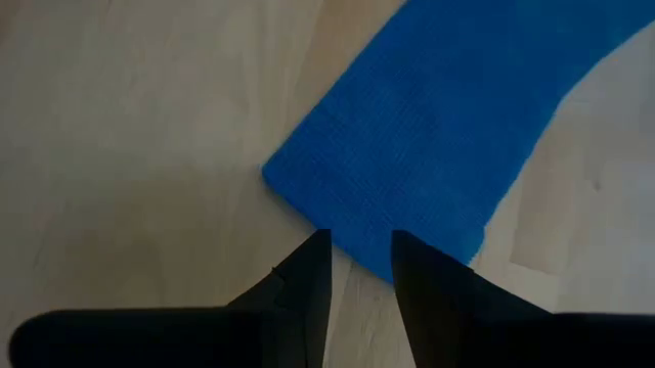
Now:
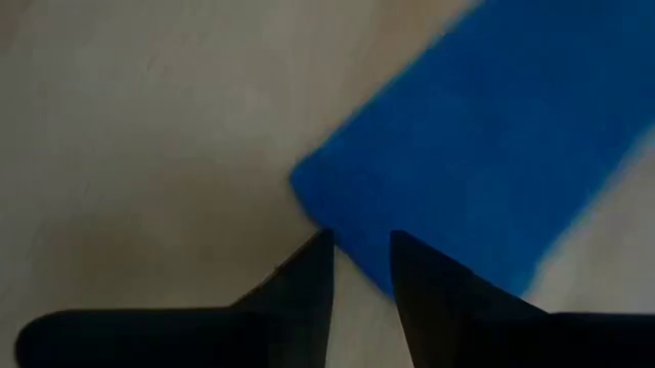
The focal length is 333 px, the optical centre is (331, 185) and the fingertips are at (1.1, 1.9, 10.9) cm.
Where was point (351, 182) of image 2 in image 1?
[315, 172]
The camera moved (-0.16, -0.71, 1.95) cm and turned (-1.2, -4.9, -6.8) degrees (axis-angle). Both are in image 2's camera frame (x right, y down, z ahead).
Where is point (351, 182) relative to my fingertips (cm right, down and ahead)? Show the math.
Same point in image 1: (315, 172)
Lens distortion: small
With the camera's turn undone = (315, 172) rotated by (1.2, 4.9, 6.8) degrees = (345, 165)
Disparity in y = 165 - 182 = -17 px
Pixels from centre = 165 - 185 = -20 px
Depth = (focal length · move down - pixels from centre · move ahead) / disparity = (333 · (-0.71) - (-20) · 1.95) / (-17) = (-236.43 - (-39)) / (-17) = -197.43 / (-17) = 11.6 cm
Right of the camera = (x - centre x) · depth / focal length = (351 - 331) · 11.6 / 333 = 0.7 cm
Down from the camera = (y - centre y) · depth / focal length = (182 - 185) · 11.6 / 333 = -0.1 cm
From the fingertips = (right, down, depth) - fingertips = (0.7, -0.1, 11.6) - (1.1, 1.9, 10.9) = (-0.4, -2.0, 0.7) cm
If I closed now, would that point be between the fingertips? maybe
